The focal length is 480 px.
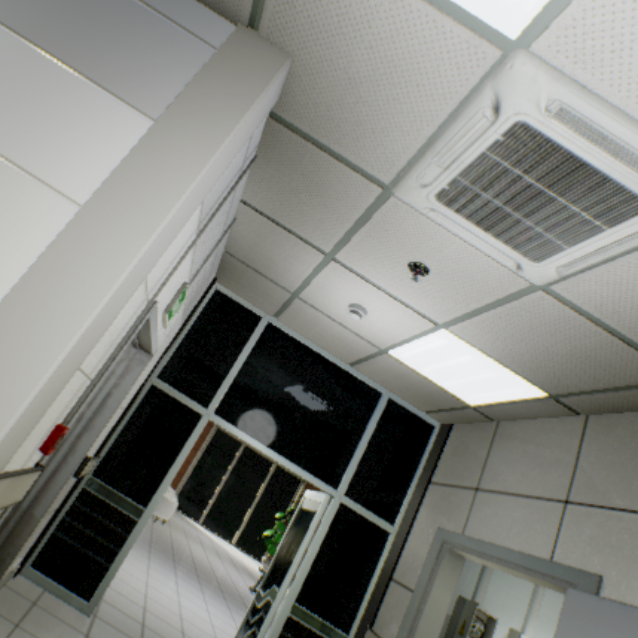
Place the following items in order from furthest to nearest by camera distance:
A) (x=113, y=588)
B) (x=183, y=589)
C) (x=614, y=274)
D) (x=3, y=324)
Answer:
1. (x=183, y=589)
2. (x=113, y=588)
3. (x=614, y=274)
4. (x=3, y=324)

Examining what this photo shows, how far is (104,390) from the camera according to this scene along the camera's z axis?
12.3 feet

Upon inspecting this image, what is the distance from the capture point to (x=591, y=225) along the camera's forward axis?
2252 millimetres

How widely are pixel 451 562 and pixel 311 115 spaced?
12.7ft

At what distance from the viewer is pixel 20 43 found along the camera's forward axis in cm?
181

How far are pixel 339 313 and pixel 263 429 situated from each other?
157cm

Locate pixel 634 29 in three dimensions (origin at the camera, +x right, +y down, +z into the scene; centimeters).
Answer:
(97, -91, 159)

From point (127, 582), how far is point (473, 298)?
209 inches

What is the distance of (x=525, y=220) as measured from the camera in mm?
2391

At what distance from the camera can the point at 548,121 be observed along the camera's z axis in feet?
6.25

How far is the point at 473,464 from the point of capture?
188 inches

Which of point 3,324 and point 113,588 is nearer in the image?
point 3,324

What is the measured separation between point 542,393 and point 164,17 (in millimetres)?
3608

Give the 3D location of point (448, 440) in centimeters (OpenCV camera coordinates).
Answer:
(134, 129, 539)

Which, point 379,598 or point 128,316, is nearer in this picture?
point 128,316

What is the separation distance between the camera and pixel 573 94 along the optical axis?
181 cm

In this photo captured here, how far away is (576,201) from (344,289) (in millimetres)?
2016

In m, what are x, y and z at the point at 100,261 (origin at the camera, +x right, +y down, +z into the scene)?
(-0.82, -0.22, 1.69)

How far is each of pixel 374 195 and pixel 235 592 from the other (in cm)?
893

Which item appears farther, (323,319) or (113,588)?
(113,588)

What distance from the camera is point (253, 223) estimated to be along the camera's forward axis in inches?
146

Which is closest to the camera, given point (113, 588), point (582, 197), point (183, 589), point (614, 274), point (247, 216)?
point (582, 197)

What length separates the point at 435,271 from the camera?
3.18 metres
